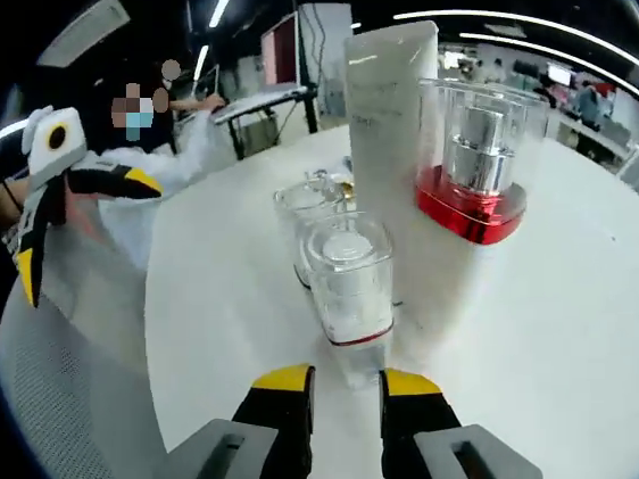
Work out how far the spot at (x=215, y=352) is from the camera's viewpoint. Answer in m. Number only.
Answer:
0.181
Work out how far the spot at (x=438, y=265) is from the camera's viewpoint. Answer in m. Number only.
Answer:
0.083
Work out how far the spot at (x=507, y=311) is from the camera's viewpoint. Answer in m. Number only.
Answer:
0.151
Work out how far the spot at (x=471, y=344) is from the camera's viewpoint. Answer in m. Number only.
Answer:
0.142
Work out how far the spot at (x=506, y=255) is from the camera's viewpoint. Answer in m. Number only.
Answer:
0.196
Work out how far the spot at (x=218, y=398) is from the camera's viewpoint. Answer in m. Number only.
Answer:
0.147
